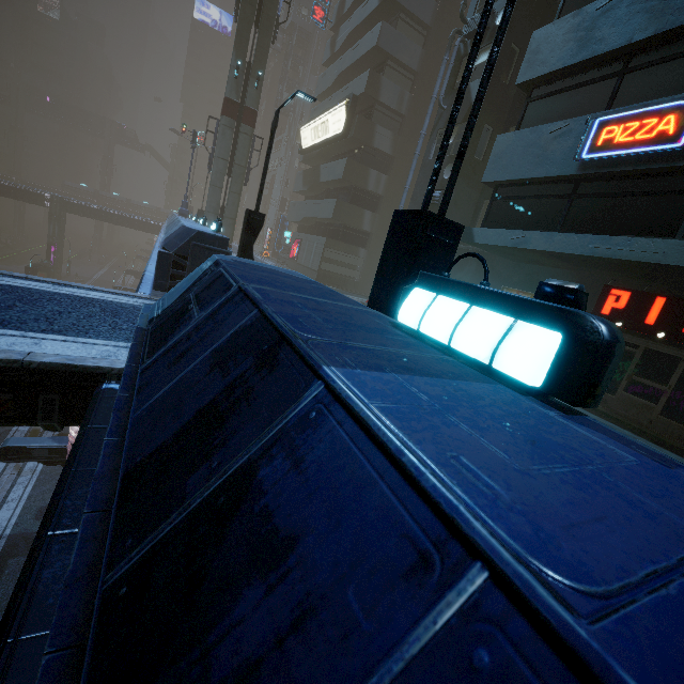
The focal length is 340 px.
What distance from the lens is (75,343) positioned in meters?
5.33

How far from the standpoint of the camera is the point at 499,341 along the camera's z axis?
1.66 meters

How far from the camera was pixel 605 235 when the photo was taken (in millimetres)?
8156

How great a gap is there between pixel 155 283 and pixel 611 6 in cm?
1415

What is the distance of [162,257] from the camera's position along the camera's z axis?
9.87 metres

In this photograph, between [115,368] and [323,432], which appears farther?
[115,368]

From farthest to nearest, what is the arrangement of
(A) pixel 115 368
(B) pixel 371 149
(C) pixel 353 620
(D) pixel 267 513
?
(B) pixel 371 149
(A) pixel 115 368
(D) pixel 267 513
(C) pixel 353 620

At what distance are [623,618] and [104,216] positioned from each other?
61.9m

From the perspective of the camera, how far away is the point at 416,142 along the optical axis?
2772 cm

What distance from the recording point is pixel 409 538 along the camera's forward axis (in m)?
0.62

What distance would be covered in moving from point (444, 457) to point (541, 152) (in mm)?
12101

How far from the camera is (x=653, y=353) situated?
32.0 feet

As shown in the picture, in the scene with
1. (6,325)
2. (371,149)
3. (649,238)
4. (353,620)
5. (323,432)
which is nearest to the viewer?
(353,620)

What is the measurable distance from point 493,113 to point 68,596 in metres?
18.4

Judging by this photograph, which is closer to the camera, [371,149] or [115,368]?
[115,368]

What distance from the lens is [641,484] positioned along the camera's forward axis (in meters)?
0.93

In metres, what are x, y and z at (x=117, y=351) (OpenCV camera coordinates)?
(-3.61, 0.15, 5.48)

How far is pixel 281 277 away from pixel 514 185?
10.4m

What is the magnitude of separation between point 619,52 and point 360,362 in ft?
40.8

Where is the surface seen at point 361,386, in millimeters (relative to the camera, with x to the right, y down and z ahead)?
(62, 138, 1065)

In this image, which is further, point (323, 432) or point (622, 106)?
point (622, 106)

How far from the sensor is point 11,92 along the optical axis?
71625 millimetres

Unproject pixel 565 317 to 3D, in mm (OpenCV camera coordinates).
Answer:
(956, -103, 1460)
